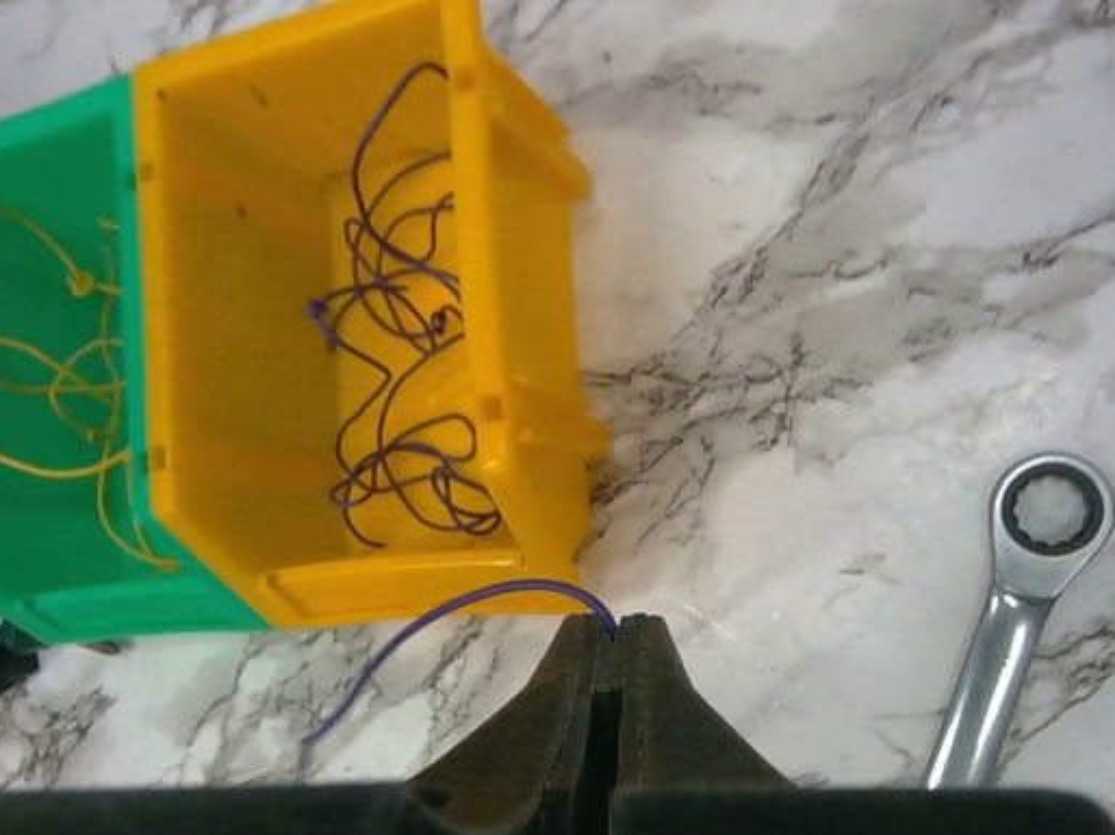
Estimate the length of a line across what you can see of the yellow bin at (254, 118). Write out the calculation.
Physical size ≈ 12.9 cm
Opposite edges: (147, 325), (571, 296)
Size in pixels = sqrt((571 - 147)^2 + (325 - 296)^2) = 425 px
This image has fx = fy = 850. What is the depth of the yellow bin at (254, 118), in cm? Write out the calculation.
Distance from the camera = focal length * physical size / size in pixels = 850 * 12.9 / 425 = 25.8 cm
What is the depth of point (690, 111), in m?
0.283
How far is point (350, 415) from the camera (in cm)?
32.0
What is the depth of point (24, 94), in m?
0.397
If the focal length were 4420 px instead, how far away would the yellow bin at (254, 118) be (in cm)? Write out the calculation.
Distance from the camera = focal length * physical size / size in pixels = 4420 * 12.9 / 425 = 134.2 cm
